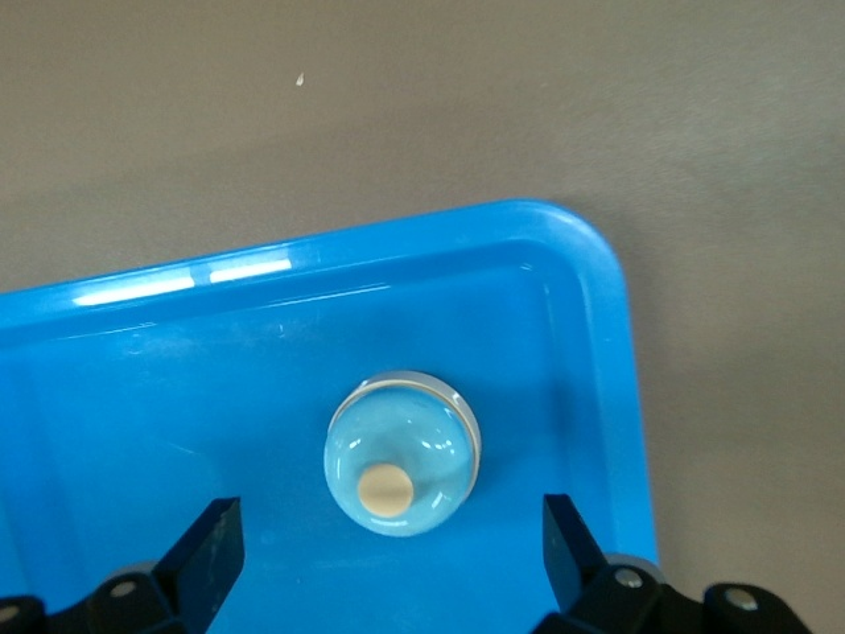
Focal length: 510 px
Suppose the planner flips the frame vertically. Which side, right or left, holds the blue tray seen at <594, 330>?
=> Right.
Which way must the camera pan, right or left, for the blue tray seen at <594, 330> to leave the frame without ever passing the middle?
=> Left.
